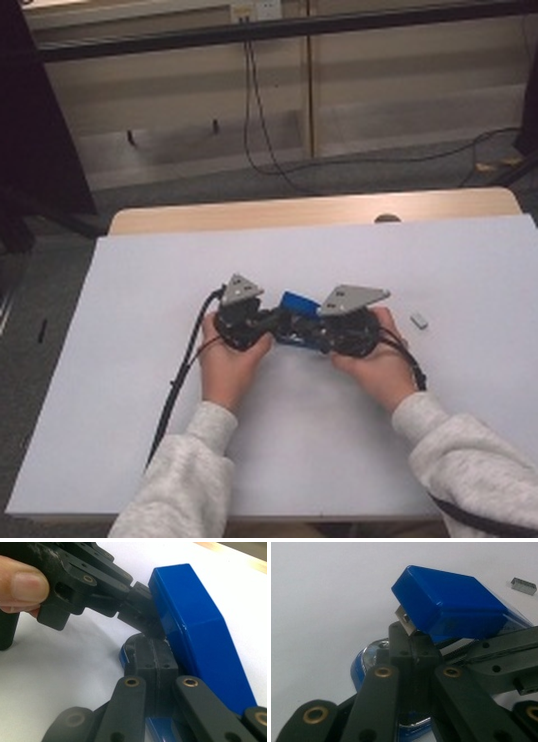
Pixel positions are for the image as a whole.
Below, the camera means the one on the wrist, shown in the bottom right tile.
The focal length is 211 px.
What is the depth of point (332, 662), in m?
0.13
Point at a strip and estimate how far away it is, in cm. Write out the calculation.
Pixel: (524, 586)
Edges: (511, 581), (536, 591)
Size in pixels = sqrt((536 - 511)^2 + (591 - 581)^2) = 27 px
True size ≈ 2.8 cm
Distance = focal length * true size / size in pixels = 211 * 2.8 / 27 = 21.9 cm
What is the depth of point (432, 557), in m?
0.25
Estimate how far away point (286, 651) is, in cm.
13.3
